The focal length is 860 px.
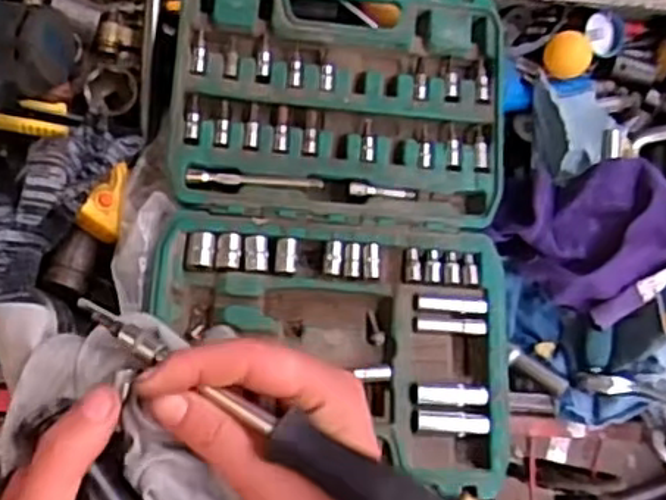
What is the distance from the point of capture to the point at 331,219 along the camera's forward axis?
618 millimetres

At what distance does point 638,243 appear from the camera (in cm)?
63.4

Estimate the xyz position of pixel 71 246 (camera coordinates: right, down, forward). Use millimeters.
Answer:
(-197, -3, 638)

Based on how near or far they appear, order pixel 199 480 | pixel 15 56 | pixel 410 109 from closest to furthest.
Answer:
pixel 199 480 → pixel 15 56 → pixel 410 109

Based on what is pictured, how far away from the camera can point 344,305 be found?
24.45 inches

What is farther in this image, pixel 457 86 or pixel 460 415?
pixel 457 86

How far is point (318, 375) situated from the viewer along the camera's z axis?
347 millimetres

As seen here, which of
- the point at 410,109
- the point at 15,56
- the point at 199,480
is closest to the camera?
the point at 199,480

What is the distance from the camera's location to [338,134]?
645 mm

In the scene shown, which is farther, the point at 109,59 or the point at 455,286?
the point at 109,59

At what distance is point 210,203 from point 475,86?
8.82 inches

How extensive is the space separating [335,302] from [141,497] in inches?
11.91

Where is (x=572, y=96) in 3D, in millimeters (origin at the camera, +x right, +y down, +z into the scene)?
(197, -126, 723)

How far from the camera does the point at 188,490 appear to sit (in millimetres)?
341

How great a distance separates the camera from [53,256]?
635 millimetres

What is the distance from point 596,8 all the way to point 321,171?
0.27m

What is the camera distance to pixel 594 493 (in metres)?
0.70

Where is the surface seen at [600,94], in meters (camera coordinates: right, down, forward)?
(0.223, -0.129, 0.732)

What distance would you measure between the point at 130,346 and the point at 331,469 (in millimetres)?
97

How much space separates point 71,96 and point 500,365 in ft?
1.26

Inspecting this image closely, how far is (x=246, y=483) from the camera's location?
332 millimetres

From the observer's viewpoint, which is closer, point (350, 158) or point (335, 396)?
point (335, 396)
